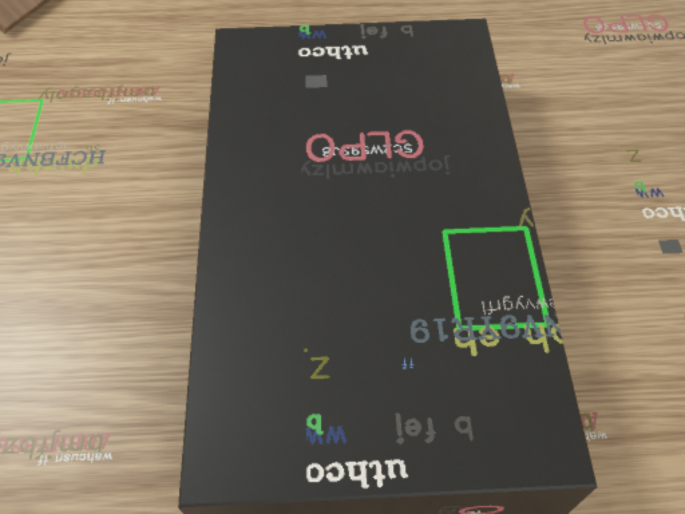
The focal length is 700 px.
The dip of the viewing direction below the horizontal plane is 57°.
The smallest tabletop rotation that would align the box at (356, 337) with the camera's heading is 2°.
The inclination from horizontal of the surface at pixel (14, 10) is 39°.
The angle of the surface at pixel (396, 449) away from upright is 90°.
